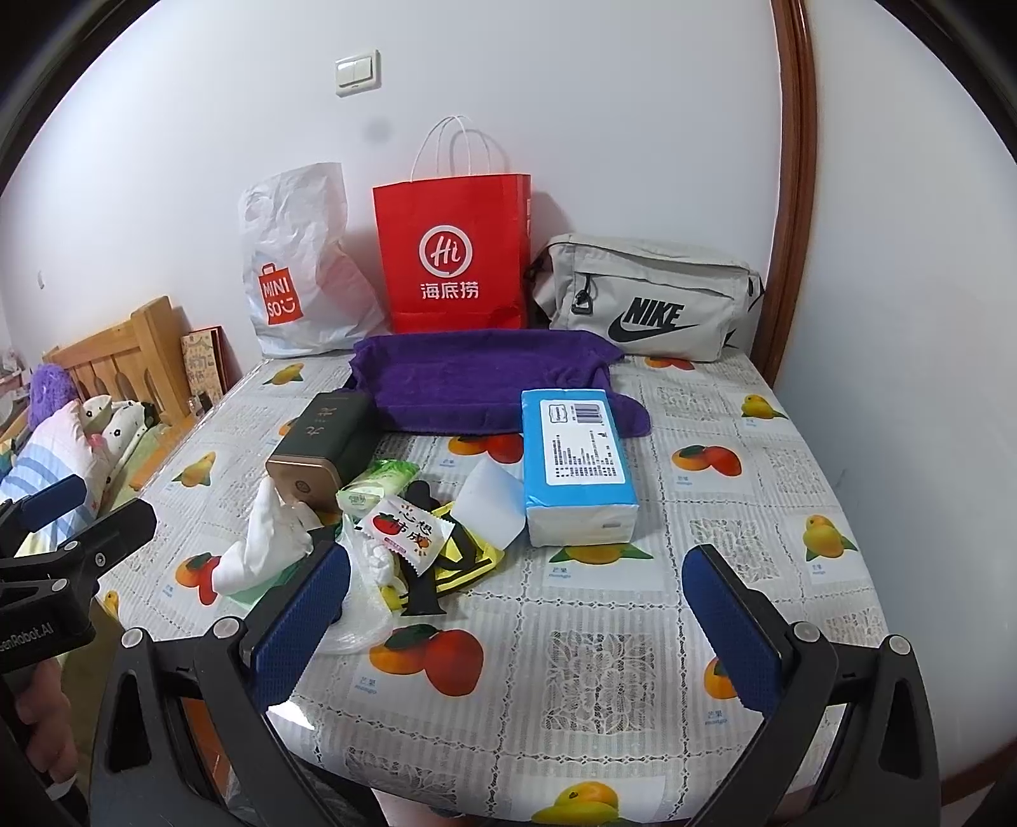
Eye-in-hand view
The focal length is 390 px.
To end up at the blue tissue pack, should the white cloth at 277,541 be nudged left or right? -> right
Given a 10 cm finger opening, is the blue tissue pack narrow enough? -> yes
In this wrist-camera image, is the white cloth at 277,541 closer to the camera than the purple towel at 429,383 or farther from it? -> closer
For the purple towel at 429,383 to reach the blue tissue pack, which depth direction relative to the camera is needed: farther or closer? -> closer
Given the purple towel at 429,383, is the white cloth at 277,541 down or up from it in the picture? -> down
